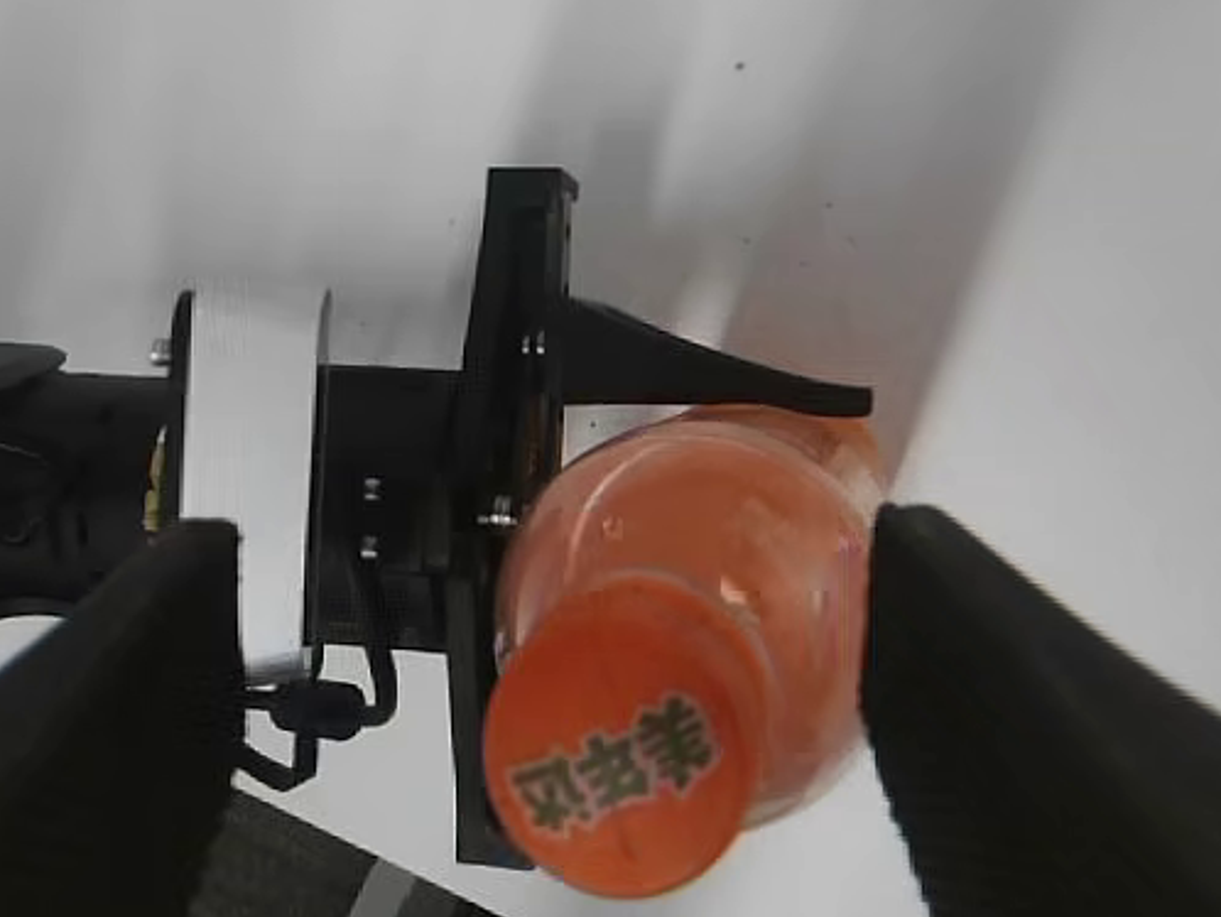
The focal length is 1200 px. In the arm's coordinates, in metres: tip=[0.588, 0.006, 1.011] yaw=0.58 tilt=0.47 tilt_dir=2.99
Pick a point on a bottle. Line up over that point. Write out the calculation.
Bottle: pixel (687, 572)
Where the gripper would land: (668, 500)
Offset right in the picture ~ 0.006 m
Offset up in the picture ~ -0.006 m
Picture right, in the arm's axes = (cos(yaw), sin(yaw)) = (cos(0.58), sin(0.58)) = (0.836, 0.548)
Picture up, in the arm's axes = (-sin(yaw), cos(yaw)) = (-0.548, 0.836)
Move = offset right * picture right + offset up * picture up = 0.006 * (0.836, 0.548) + (-0.006) * (-0.548, 0.836) = (0.008, -0.002) m
New position = tip + move = (0.588, 0.006) + (0.008, -0.002) = (0.596, 0.004) m
Distance to move = sqrt(0.008**2 + (-0.002)**2) = 0.008 m
Lined up already (within 0.02 m)? 0.008 < 0.02, so yes
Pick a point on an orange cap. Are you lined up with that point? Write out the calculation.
Orange cap: pixel (621, 744)
Where the gripper would land: (668, 500)
Offset right in the picture ~ 0.005 m (measured parallel to the ground, though from here the point appears left of the landing spot)
Offset up in the picture ~ -0.016 m
Picture right, in the arm's axes = (cos(yaw), sin(yaw)) = (cos(0.58), sin(0.58)) = (0.836, 0.548)
Picture up, in the arm's axes = (-sin(yaw), cos(yaw)) = (-0.548, 0.836)
Move = offset right * picture right + offset up * picture up = 0.005 * (0.836, 0.548) + (-0.016) * (-0.548, 0.836) = (0.013, -0.011) m
New position = tip + move = (0.588, 0.006) + (0.013, -0.011) = (0.601, -0.005) m
Distance to move = sqrt(0.013**2 + (-0.011)**2) = 0.017 m
Lined up (within 0.02 m)? 0.017 < 0.02, so yes
